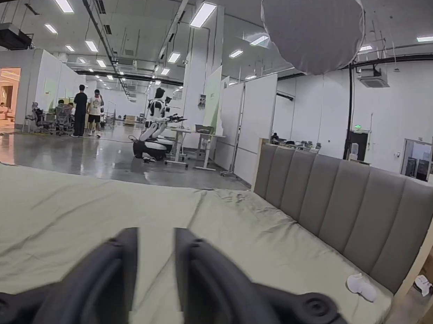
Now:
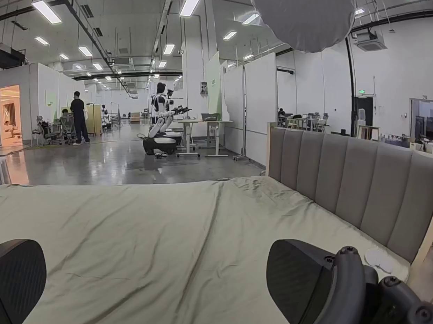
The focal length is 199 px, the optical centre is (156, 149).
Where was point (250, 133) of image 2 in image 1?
[241, 150]
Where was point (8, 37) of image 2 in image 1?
[18, 19]
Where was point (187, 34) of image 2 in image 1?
[194, 45]
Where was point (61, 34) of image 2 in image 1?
[70, 24]
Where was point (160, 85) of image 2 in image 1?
[159, 91]
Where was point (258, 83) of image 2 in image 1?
[256, 103]
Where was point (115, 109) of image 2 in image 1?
[112, 109]
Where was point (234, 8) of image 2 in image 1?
[244, 27]
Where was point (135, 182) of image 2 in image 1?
[118, 180]
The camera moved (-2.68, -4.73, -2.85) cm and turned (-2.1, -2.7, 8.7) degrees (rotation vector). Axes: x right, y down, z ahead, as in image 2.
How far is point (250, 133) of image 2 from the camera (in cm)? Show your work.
Match in image 1: (241, 150)
Lens distortion: too large to triangulate
Estimated depth ≈ 333.2 cm
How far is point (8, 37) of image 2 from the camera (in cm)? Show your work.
Match in image 1: (18, 19)
Lens distortion: too large to triangulate
Estimated depth ≈ 586.1 cm
